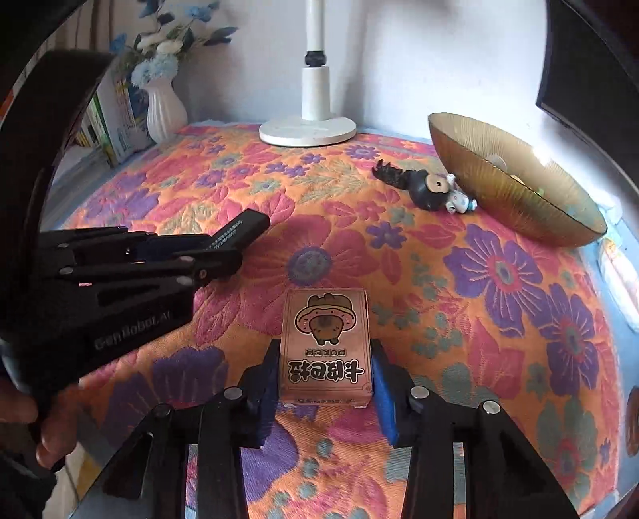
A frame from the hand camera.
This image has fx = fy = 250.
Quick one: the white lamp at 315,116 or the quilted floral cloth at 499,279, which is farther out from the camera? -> The white lamp is further away.
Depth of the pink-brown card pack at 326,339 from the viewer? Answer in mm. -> 106 mm.
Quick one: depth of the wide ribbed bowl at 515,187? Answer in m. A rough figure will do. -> The wide ribbed bowl at 515,187 sits about 0.14 m away.
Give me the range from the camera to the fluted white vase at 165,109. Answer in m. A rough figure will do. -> That's 0.33 m.
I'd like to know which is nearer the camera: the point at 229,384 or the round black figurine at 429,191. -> The point at 229,384 is nearer the lens.
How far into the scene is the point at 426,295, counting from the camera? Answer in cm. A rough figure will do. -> Looks like 15 cm.
